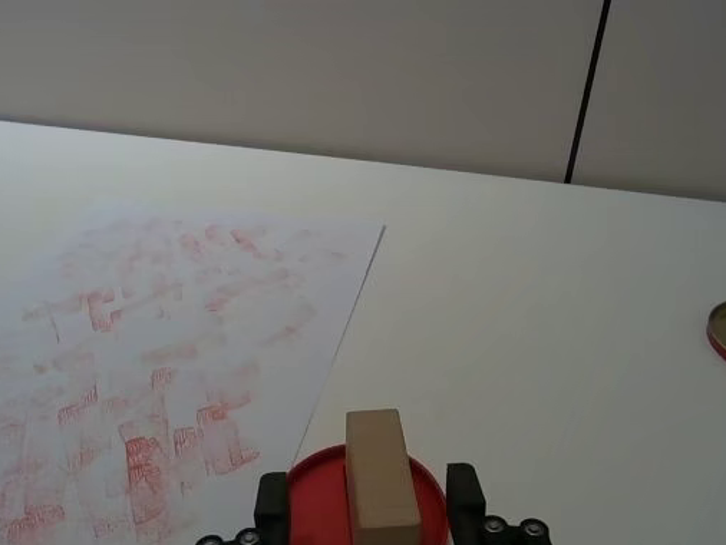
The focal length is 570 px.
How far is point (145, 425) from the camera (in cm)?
24.9
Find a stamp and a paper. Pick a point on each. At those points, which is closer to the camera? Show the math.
Stamp: pixel (382, 489), depth: about 17.1 cm
Paper: pixel (112, 373), depth: about 27.4 cm
Compare the depths: 17.1 < 27.4
Answer: stamp
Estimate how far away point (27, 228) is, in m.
0.38
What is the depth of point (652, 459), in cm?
23.0
